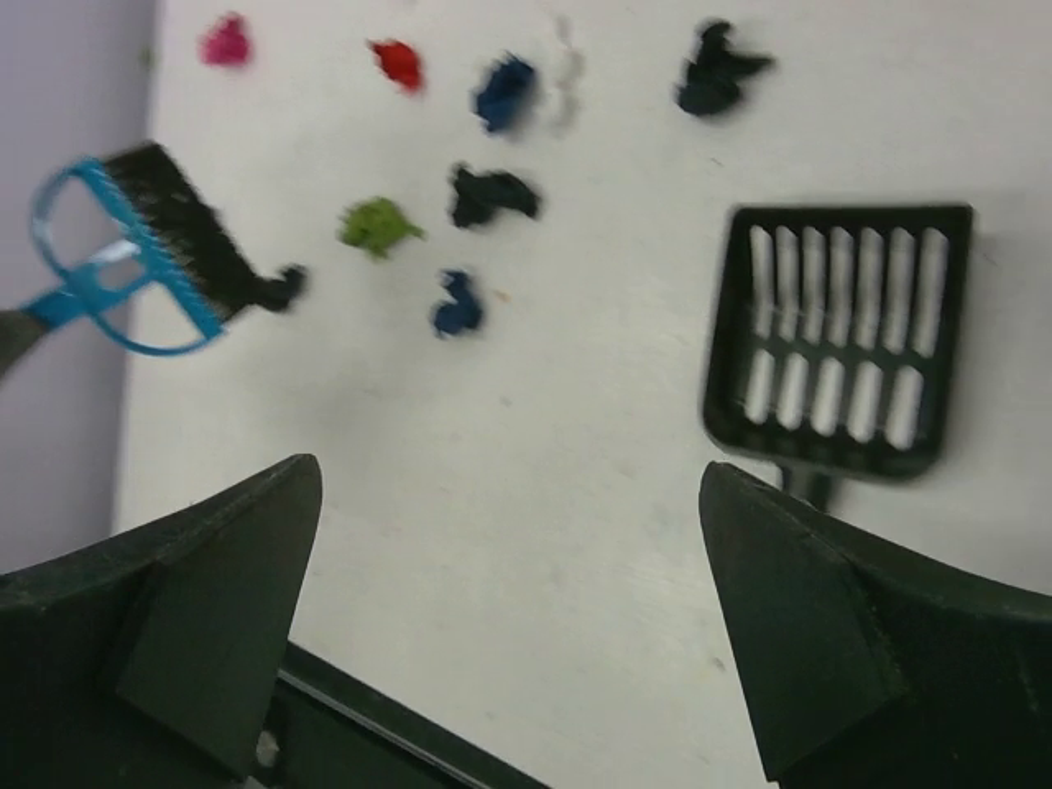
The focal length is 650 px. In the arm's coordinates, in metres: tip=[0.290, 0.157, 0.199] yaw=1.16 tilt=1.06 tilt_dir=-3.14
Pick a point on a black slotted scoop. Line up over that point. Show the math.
Black slotted scoop: pixel (842, 299)
Where the gripper would land: (744, 451)
Offset right in the picture ≈ 0.041 m
Offset up in the picture ≈ 0.068 m
Picture right, in the arm's axes = (cos(yaw), sin(yaw)) = (cos(1.16), sin(1.16)) = (0.399, 0.917)
Picture up, in the arm's axes = (-sin(yaw), cos(yaw)) = (-0.917, 0.399)
Move = offset right · picture right + offset up · picture up = 0.041 · (0.399, 0.917) + 0.068 · (-0.917, 0.399) = (-0.046, 0.065) m
New position = tip + move = (0.290, 0.157) + (-0.046, 0.065) = (0.244, 0.222) m
Length of the move = √((-0.046)² + 0.065²) = 0.080 m
Lined up before the move (within 0.02 m)? 0.080 ≥ 0.02, so no
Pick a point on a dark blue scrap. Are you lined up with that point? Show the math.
Dark blue scrap: pixel (498, 102)
Where the gripper would land: (744, 451)
Offset right in the picture ≈ -0.145 m
Offset up in the picture ≈ 0.211 m
Picture right, in the arm's axes = (cos(yaw), sin(yaw)) = (cos(1.16), sin(1.16)) = (0.399, 0.917)
Picture up, in the arm's axes = (-sin(yaw), cos(yaw)) = (-0.917, 0.399)
Move = offset right · picture right + offset up · picture up = -0.145 · (0.399, 0.917) + 0.211 · (-0.917, 0.399) = (-0.251, -0.049) m
New position = tip + move = (0.290, 0.157) + (-0.251, -0.049) = (0.039, 0.108) m
Length of the move = √((-0.251)² + (-0.049)²) = 0.256 m
Lined up (within 0.02 m)? 0.256 ≥ 0.02, so no
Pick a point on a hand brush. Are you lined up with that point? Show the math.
Hand brush: pixel (173, 234)
Where the gripper would land: (744, 451)
Offset right in the picture ≈ -0.248 m
Offset up in the picture ≈ 0.110 m
Picture right, in the arm's axes = (cos(yaw), sin(yaw)) = (cos(1.16), sin(1.16)) = (0.399, 0.917)
Picture up, in the arm's axes = (-sin(yaw), cos(yaw)) = (-0.917, 0.399)
Move = offset right · picture right + offset up · picture up = -0.248 · (0.399, 0.917) + 0.110 · (-0.917, 0.399) = (-0.200, -0.184) m
New position = tip + move = (0.290, 0.157) + (-0.200, -0.184) = (0.090, -0.027) m
Length of the move = √((-0.200)² + (-0.184)²) = 0.272 m
Lined up (within 0.02 m)? 0.272 ≥ 0.02, so no
